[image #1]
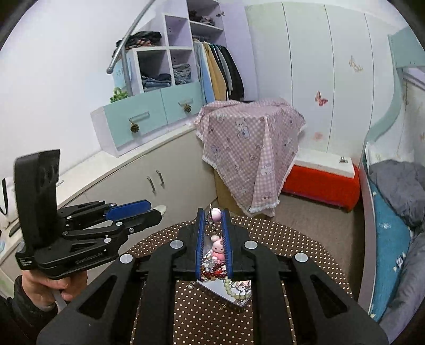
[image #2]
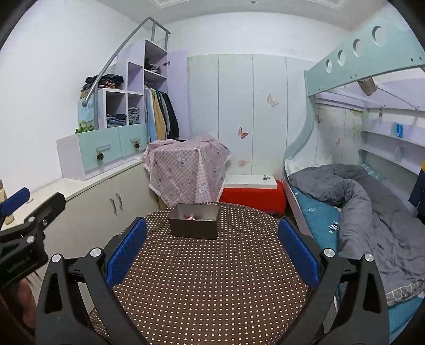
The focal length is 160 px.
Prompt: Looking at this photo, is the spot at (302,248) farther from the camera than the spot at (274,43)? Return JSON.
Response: {"result": false}

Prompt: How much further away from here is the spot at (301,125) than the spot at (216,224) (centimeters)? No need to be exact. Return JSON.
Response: {"result_cm": 117}

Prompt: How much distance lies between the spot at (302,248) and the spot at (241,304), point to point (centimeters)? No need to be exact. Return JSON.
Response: {"result_cm": 27}

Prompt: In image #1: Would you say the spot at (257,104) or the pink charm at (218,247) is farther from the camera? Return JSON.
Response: {"result": "spot at (257,104)"}

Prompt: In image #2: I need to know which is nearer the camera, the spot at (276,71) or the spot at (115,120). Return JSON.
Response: {"result": "spot at (115,120)"}

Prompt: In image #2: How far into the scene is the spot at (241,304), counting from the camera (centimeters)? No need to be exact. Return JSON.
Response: {"result_cm": 24}

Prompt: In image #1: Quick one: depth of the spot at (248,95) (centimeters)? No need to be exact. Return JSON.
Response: {"result_cm": 139}

